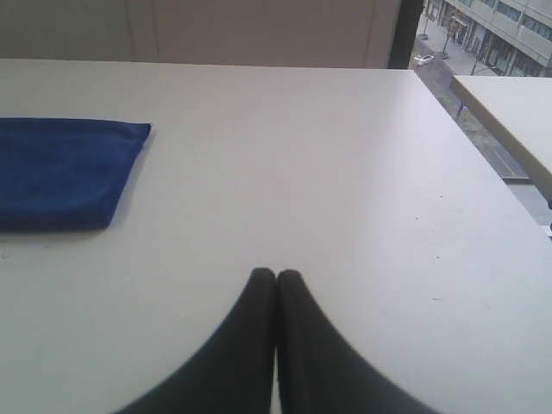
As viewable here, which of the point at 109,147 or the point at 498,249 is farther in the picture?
the point at 109,147

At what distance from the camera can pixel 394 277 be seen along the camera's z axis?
337 millimetres

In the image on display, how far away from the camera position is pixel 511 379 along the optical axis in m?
0.270

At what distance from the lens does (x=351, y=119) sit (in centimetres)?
55.6

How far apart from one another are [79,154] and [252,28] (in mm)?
556

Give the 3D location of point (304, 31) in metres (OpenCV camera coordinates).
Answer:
(0.063, -0.334, 0.907)

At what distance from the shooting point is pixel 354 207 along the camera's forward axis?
0.407 metres

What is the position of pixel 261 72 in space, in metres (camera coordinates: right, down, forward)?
(-0.021, -0.186, 0.680)

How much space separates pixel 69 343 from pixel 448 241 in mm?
305

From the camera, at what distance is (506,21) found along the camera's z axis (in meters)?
2.258

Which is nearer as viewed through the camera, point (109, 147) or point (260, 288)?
point (260, 288)

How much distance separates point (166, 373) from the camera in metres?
0.266

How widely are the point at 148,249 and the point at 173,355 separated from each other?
0.339ft

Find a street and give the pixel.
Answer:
(444, 72)

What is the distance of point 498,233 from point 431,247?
69 mm

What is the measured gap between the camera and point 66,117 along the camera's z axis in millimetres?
533

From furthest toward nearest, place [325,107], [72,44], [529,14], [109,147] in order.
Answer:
1. [529,14]
2. [72,44]
3. [325,107]
4. [109,147]

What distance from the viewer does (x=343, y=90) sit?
2.078 ft
